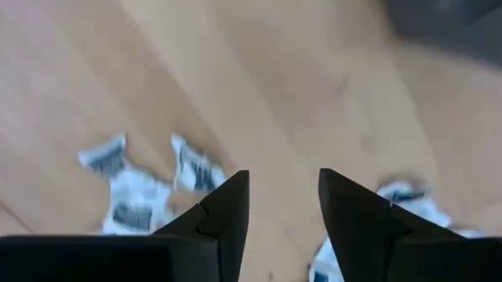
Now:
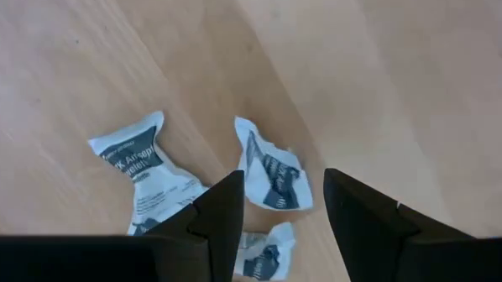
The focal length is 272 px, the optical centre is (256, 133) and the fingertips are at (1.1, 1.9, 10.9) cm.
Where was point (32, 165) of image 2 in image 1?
[37, 172]
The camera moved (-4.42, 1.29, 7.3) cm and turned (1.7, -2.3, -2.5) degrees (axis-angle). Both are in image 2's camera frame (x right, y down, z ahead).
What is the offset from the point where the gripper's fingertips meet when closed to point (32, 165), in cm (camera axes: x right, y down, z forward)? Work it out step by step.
Same point in image 1: (37, 172)
Lens distortion: small
Corrected for the turn = (37, 172) rotated by (-1.7, 2.3, 2.5) degrees = (52, 170)
Parallax in x = 52 - 32 = 20 px
Pixels from centre = 52 - 256 = -204 px
Depth = (focal length * move right - pixels from centre * move ahead) / parallax = (272 * (-4.42) - (-204) * 7.3) / 20 = (-1202.24 - (-1489.2)) / 20 = 286.96 / 20 = 14.3 cm
Right of the camera: about -12.0 cm
Down from the camera: about 1.8 cm
From the fingertips = (right, down, depth) - fingertips = (-12.0, 1.8, 14.3) - (1.1, 1.9, 10.9) = (-13.1, -0.1, 3.4) cm
Between the fingers? no
